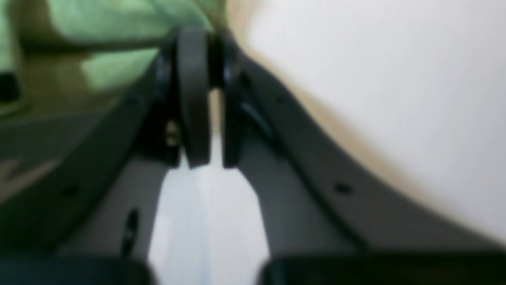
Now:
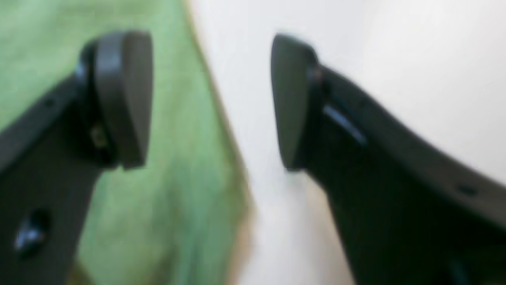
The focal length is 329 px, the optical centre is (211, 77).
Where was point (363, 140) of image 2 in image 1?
on the gripper
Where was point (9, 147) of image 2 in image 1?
on the gripper
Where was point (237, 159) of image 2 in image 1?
out of view
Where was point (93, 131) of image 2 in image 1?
on the gripper
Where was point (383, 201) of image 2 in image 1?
on the gripper
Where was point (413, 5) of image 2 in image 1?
out of view
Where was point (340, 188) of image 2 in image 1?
on the gripper
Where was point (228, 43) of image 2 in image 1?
out of view
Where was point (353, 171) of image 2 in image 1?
on the gripper
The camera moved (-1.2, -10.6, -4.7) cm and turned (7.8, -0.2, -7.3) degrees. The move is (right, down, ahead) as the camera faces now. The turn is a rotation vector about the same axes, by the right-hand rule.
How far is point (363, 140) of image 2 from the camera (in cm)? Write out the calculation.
Same point in image 1: it moves with the camera, so can't triangulate
Depth ≈ 6.8 cm
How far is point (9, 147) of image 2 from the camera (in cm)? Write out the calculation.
Same point in image 1: it moves with the camera, so can't triangulate
Depth ≈ 6.5 cm
